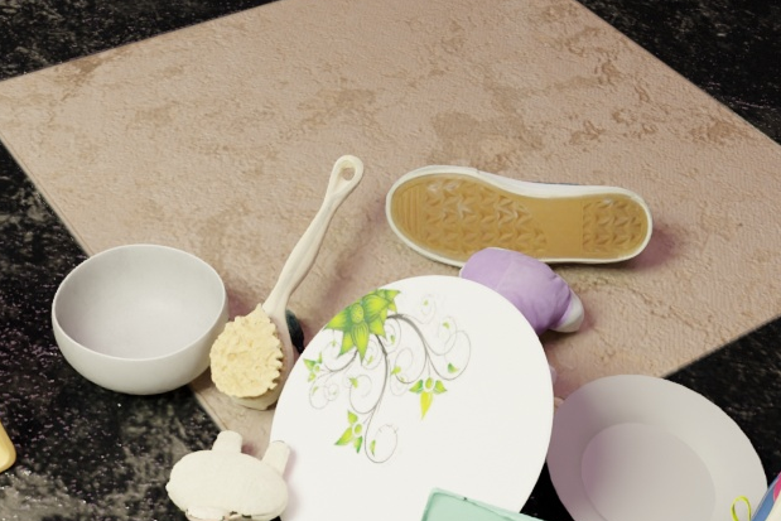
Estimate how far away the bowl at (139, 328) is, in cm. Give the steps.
Edges: (51, 316), (228, 316)
Physical size across the view ≈ 14.0 cm
Size in pixels = 228 - 51 = 177 px
Focal length ≈ 1160 px
Depth = focal length * physical size / size in pixels = 1160 * 14.0 / 177 = 91.8 cm
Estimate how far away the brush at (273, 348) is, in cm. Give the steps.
Edges: (349, 155), (232, 400)
Physical size across the view ≈ 22.1 cm
Size in pixels = sqrt((349 - 232)^2 + (400 - 155)^2) = 272 px
Depth = focal length * physical size / size in pixels = 1160 * 22.1 / 272 = 94.2 cm
